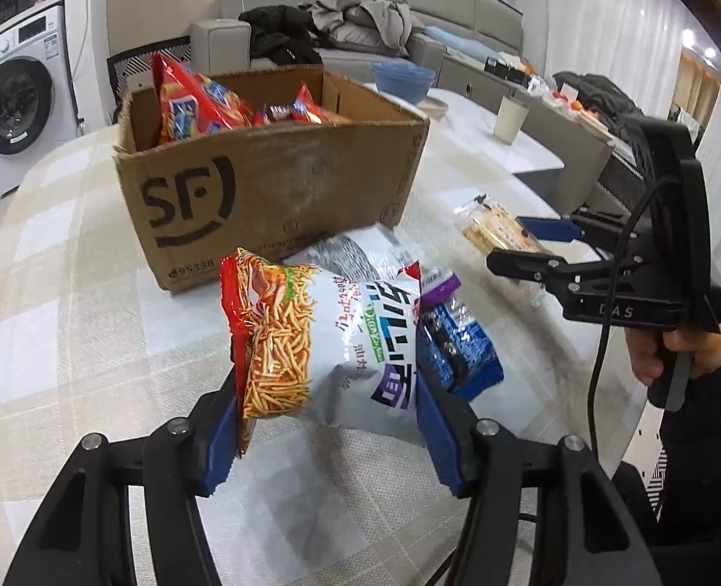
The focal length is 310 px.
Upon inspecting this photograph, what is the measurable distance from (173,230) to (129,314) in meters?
0.08

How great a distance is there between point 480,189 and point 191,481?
1.505 ft

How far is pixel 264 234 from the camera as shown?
22.2 centimetres

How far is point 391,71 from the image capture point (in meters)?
0.84

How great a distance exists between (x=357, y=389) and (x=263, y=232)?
6.17 inches

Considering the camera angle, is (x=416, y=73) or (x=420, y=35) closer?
(x=416, y=73)

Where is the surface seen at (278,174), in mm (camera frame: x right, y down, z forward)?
(-52, -77, 189)

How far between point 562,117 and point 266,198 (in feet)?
5.59

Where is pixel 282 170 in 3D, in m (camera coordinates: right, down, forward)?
(-0.049, -0.079, 0.188)

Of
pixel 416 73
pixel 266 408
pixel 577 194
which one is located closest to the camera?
pixel 266 408

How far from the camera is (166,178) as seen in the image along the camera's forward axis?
14.7 cm

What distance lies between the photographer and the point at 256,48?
1220mm

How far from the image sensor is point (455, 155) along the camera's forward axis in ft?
1.57

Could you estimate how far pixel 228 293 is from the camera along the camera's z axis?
4.18 inches

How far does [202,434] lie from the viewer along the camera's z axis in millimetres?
71

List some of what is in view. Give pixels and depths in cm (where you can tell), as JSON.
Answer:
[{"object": "black logo", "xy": [226, 188], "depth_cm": 17.6}, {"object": "checked beige tablecloth", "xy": [62, 331]}]

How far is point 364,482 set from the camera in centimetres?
16.4

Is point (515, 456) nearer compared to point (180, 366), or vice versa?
point (515, 456)
